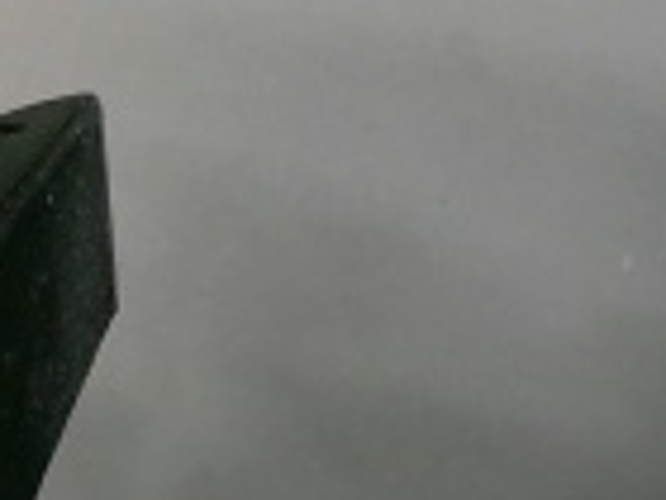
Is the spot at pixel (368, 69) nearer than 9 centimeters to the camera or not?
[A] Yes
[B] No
B
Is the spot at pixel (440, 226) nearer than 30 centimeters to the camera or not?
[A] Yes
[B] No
A
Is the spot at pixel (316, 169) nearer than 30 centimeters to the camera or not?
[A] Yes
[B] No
A
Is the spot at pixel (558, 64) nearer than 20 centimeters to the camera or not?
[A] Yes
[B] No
A
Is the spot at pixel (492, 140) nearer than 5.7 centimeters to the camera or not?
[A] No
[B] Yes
A
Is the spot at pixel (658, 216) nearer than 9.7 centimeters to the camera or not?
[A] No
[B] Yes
A
